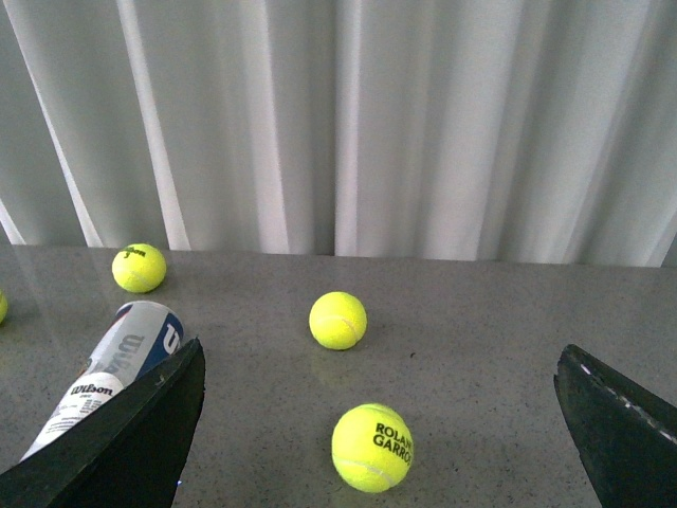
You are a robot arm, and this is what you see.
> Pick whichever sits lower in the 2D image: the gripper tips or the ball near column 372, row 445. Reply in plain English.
The ball near column 372, row 445 is lower in the 2D image.
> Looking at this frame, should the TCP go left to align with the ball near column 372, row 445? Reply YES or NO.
NO
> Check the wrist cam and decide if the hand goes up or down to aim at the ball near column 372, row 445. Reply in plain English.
Aiming the end effector at the ball near column 372, row 445 requires, in the camera image, a move down.
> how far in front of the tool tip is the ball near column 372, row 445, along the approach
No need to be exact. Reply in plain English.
Along where the gripper points, the separation between its tips and the ball near column 372, row 445 is 14 centimetres.
